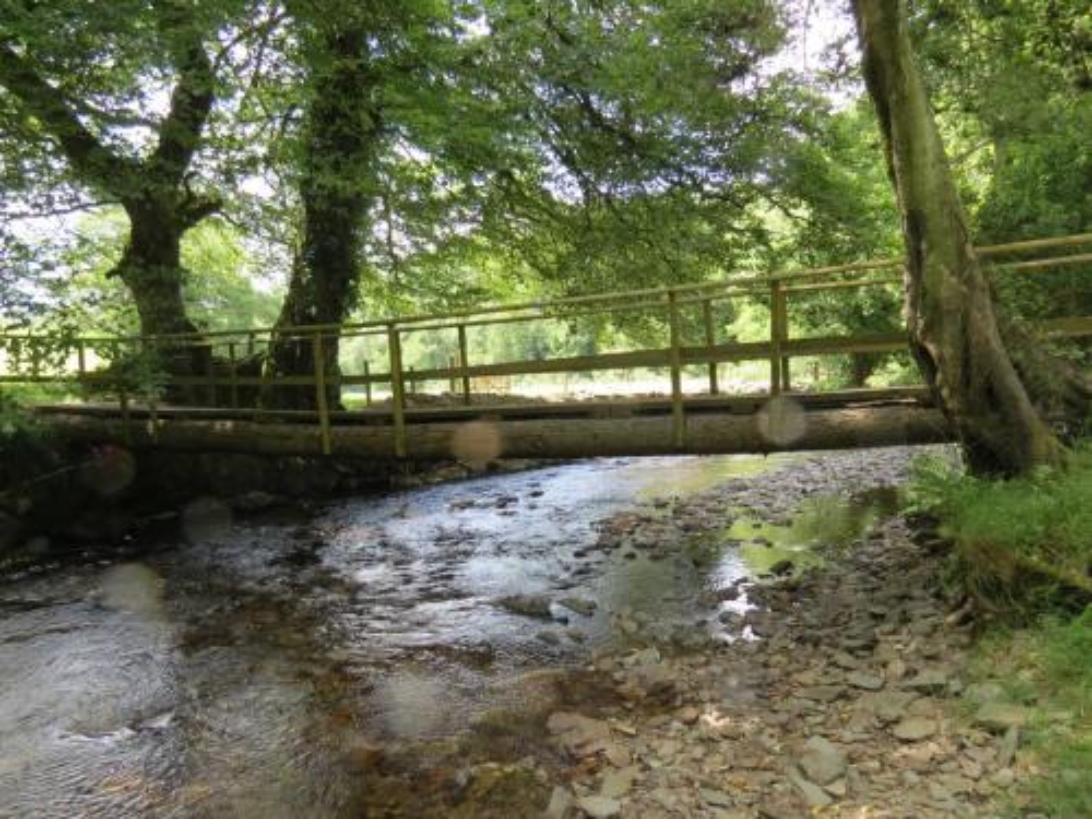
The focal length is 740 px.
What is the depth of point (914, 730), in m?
3.88
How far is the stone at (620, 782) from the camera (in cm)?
385.0
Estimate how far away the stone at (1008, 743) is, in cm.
345.4
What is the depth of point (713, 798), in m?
3.61
